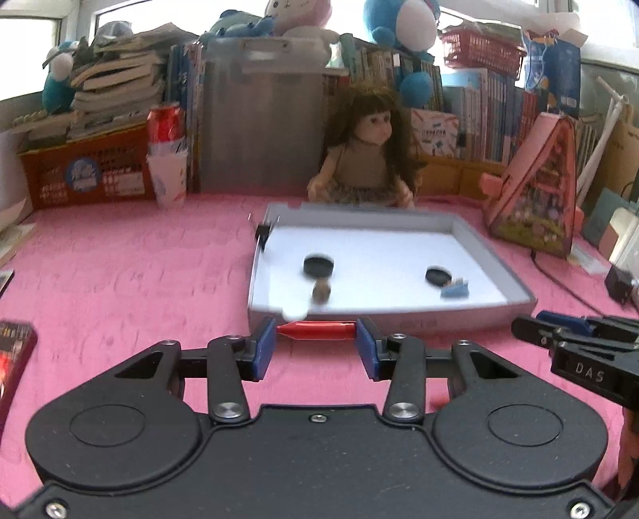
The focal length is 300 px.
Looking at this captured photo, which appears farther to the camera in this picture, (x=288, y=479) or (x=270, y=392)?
(x=270, y=392)

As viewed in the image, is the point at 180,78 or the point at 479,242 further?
the point at 180,78

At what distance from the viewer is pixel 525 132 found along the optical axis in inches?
23.18

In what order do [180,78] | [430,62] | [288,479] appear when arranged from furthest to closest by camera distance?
1. [430,62]
2. [180,78]
3. [288,479]

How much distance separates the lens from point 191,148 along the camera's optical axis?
0.501m

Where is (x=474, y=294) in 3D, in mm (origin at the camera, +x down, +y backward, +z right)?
(51, -323, 189)

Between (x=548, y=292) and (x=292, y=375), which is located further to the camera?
(x=548, y=292)

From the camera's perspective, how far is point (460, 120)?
556 mm

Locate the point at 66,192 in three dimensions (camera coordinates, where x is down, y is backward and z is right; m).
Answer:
(-0.130, -0.469, -0.550)

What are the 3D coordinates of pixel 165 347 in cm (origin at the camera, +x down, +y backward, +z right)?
(3.3, -8.8, -5.2)

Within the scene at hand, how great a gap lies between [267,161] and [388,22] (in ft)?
1.279

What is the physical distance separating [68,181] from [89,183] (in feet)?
0.209

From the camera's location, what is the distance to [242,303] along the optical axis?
28.6 centimetres

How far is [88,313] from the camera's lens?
0.239 meters

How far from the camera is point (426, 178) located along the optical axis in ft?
1.933

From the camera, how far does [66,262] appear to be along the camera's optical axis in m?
0.308

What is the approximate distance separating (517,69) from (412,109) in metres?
0.351

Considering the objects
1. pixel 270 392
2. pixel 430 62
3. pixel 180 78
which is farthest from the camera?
pixel 430 62

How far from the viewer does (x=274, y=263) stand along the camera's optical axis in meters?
0.344

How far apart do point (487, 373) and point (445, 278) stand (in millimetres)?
274

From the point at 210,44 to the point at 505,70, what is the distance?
664mm

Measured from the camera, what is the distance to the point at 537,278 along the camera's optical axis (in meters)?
0.363

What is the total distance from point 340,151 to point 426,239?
0.206 m
